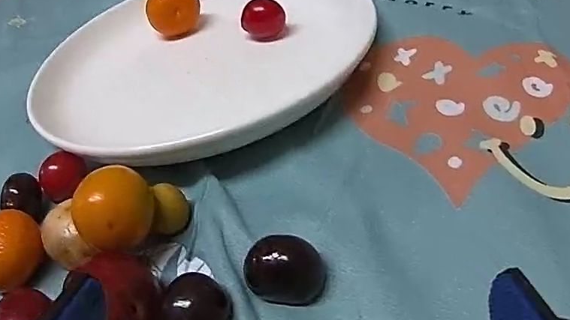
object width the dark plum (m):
0.03
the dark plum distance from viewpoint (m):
0.18
